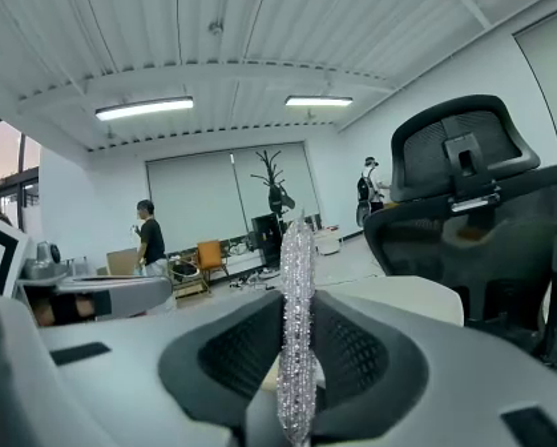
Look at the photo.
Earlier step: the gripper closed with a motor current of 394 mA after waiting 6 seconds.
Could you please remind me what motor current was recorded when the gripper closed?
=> 394 mA
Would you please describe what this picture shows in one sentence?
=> A gripper holds a sparkly silver object in a white-walled room, with a black mesh office chair on the right and people in the background.
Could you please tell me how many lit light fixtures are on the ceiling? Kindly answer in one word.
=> Two
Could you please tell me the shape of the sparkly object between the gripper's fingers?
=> It looks long and narrow, standing upright.
Which of the two, the chair at (477, 204) or the scrubber at (295, 310), is further from the camera?
=> chair
